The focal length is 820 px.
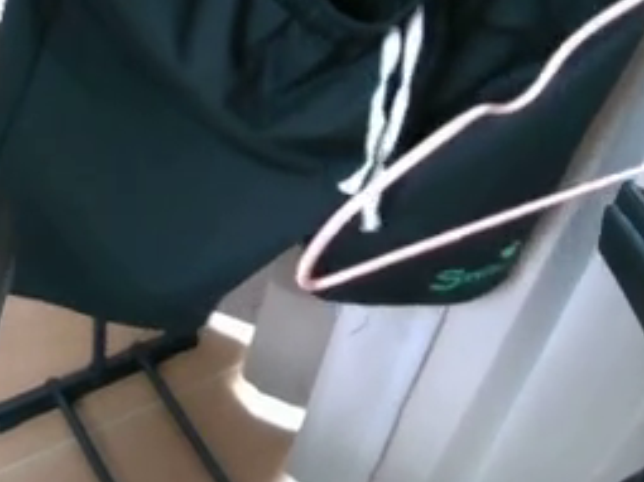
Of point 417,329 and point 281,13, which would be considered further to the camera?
point 417,329

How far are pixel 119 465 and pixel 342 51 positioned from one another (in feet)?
3.322

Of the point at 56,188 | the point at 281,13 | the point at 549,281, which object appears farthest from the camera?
the point at 549,281

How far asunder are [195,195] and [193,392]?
34.57 inches

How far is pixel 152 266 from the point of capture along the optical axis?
29.12 inches

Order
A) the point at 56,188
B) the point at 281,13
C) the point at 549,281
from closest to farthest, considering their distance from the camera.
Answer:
the point at 281,13 < the point at 56,188 < the point at 549,281

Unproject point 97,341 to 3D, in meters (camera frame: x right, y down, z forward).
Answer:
(-0.395, 0.179, 1.388)

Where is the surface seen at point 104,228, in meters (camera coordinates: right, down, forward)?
(-0.196, -0.010, 0.713)

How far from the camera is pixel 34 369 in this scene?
1.447 metres

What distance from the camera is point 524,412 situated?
944mm

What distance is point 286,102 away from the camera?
0.581 meters

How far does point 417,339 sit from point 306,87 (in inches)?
23.93

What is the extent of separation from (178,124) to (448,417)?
68.7 centimetres

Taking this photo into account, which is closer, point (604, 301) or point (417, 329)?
point (604, 301)

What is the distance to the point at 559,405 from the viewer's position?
3.023ft

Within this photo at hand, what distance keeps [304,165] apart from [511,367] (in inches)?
18.20

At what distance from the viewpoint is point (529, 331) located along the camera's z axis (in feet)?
3.063

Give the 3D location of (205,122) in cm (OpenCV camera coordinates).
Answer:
(-9.0, -9.1, 62.1)

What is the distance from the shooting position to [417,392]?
1.176m

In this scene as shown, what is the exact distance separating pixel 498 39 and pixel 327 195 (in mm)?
189

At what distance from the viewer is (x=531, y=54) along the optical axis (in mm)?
581

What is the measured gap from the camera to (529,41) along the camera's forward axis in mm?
577

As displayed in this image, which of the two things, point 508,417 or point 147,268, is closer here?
point 147,268
